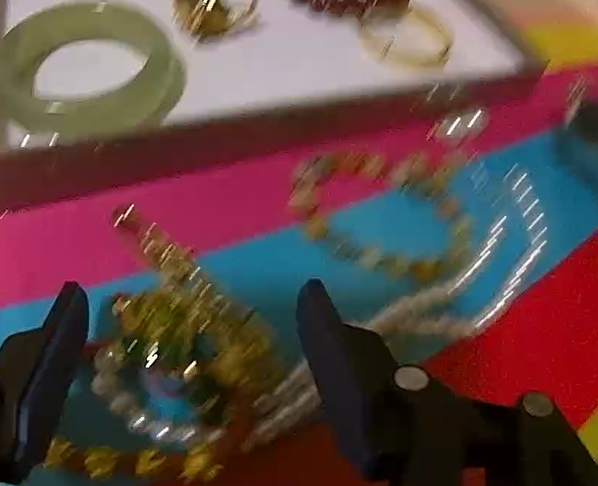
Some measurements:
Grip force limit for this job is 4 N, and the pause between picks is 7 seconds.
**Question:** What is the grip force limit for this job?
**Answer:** The grip force limit is 4 N.

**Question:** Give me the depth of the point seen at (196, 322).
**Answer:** 13.2 cm.

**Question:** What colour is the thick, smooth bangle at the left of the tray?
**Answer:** The bangle is pale green.

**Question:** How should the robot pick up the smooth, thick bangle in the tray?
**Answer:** Gently, by the rim, without squeezing hard.

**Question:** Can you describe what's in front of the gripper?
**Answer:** A tangle of jewellery, with beads and gold-coloured pieces, lies on a surface with bold coloured stripes. Behind it is a tray with a white inside that holds more jewellery, including rings or bangles. The picture is blurred, so fine details are hard to make out.

